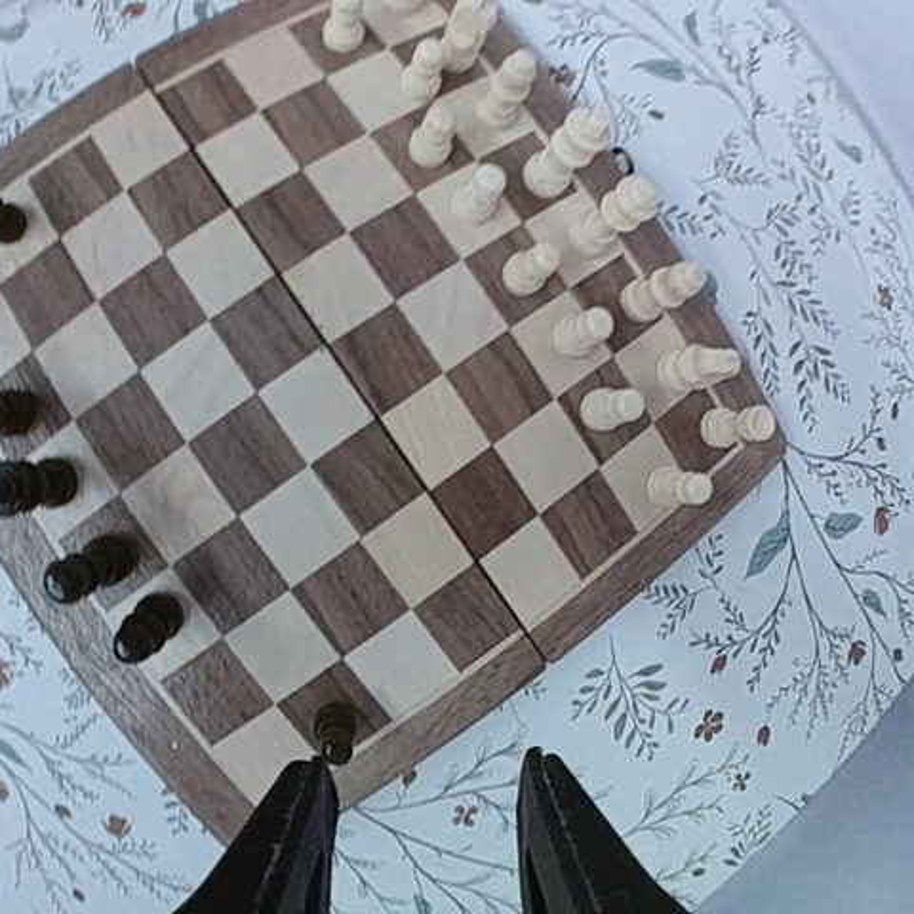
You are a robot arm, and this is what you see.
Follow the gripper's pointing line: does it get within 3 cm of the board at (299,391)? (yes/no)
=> No
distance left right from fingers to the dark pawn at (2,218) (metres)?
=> It comes to 0.145 m left.
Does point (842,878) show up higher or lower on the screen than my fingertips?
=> In the 2D image, point (842,878) appears lower than the fingertips.
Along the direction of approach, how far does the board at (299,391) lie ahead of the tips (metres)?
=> The board at (299,391) is 0.144 m ahead.
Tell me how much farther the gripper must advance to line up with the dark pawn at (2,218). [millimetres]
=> Looks like 143 mm.
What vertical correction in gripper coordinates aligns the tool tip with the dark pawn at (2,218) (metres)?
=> You'd move 0.082 m up.
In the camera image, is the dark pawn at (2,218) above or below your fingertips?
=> The dark pawn at (2,218) appears above the fingertips in the camera image.
